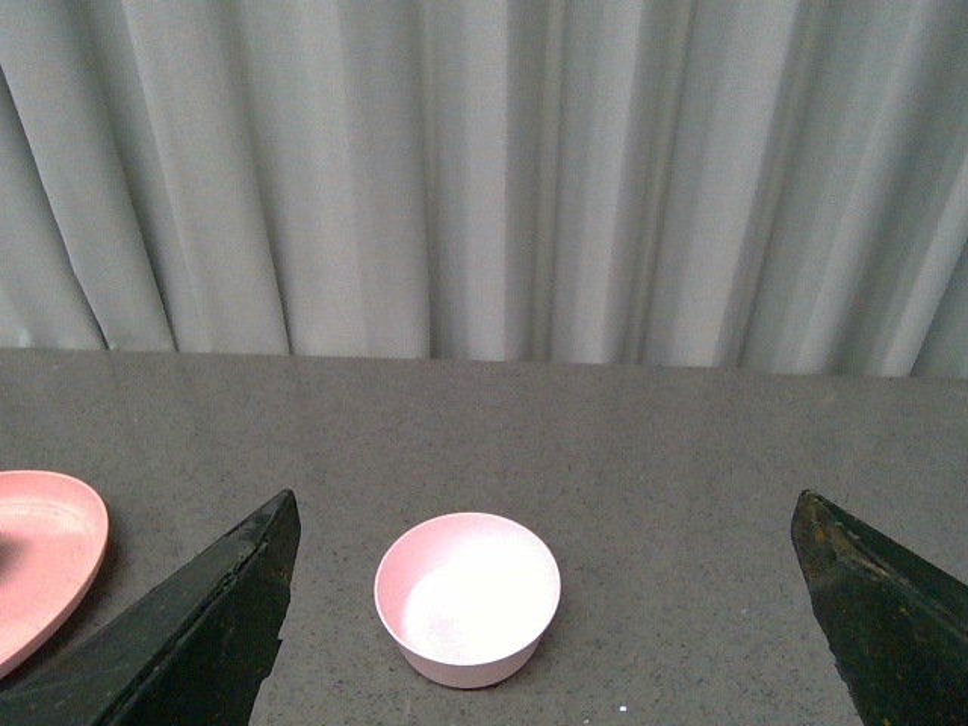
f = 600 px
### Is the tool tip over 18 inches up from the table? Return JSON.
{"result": false}

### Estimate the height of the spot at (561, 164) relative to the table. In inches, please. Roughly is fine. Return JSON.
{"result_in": 9}

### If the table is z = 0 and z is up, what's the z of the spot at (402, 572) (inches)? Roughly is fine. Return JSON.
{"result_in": 1}

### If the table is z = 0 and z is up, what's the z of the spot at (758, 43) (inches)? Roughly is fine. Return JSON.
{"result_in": 13}

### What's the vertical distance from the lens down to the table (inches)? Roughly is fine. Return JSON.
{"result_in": 14}

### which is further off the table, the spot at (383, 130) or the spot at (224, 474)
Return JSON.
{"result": "spot at (383, 130)"}

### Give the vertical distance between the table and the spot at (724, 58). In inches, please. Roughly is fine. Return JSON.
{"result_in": 13}

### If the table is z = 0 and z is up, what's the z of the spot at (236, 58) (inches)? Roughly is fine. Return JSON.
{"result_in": 13}

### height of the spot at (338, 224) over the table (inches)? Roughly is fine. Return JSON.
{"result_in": 6}

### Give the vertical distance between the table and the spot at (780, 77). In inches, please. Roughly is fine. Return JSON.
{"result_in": 12}

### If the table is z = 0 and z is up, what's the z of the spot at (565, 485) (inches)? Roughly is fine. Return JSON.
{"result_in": 0}

